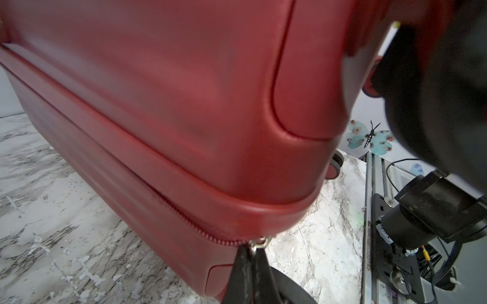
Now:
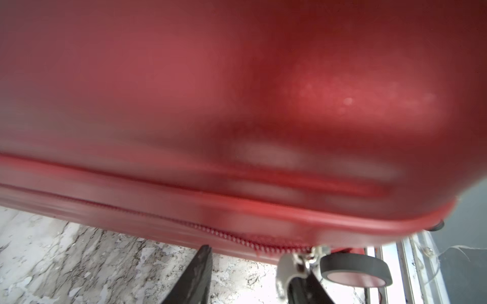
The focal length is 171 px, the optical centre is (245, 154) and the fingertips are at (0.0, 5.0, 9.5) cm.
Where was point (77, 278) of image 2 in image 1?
[120, 266]
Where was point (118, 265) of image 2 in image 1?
[152, 264]
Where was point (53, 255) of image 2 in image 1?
[107, 243]
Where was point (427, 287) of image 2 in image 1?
out of view
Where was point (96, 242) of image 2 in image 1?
[139, 241]
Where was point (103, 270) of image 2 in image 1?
[140, 266]
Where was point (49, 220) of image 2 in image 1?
[109, 215]
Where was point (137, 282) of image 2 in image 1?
[163, 284]
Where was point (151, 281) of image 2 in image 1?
[174, 285]
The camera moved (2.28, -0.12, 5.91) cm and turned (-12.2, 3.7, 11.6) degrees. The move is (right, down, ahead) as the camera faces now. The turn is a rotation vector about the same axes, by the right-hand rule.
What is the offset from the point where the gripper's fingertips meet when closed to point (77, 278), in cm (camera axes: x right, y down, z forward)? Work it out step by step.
Same point in image 1: (120, 266)
Lens distortion: small
With the camera's turn undone = (120, 266) rotated by (12.2, -3.7, -11.6) degrees = (139, 244)
Shift in x = 139 - 77 = 62 px
Pixels from centre = 139 - 245 = -106 px
Depth = (focal length * move right - pixels from centre * move ahead) / shift = (171 * 2.28 - (-106) * 5.91) / 62 = (389.88 - (-626.46)) / 62 = 1016.34 / 62 = 16.4 cm
Right of the camera: about -16.3 cm
Down from the camera: about 11.1 cm
Offset = (right, down, depth) - fingertips = (-16.3, 11.1, 16.4) - (0.0, 5.0, 9.5) = (-16.3, 6.1, 6.9) cm
Between the fingers? no
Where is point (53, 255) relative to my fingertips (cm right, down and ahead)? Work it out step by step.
Same point in image 1: (107, 243)
Lens distortion: small
With the camera's turn undone = (107, 243) rotated by (12.2, -3.7, -11.6) degrees = (119, 229)
Shift in x = 119 - 53 = 66 px
Pixels from centre = 119 - 245 = -126 px
Depth = (focal length * move right - pixels from centre * move ahead) / shift = (171 * 2.28 - (-126) * 5.91) / 66 = (389.88 - (-744.66)) / 66 = 1134.54 / 66 = 17.2 cm
Right of the camera: about -19.5 cm
Down from the camera: about 9.5 cm
Offset = (right, down, depth) - fingertips = (-19.5, 9.5, 17.2) - (0.0, 5.0, 9.5) = (-19.5, 4.5, 7.7) cm
Between the fingers? no
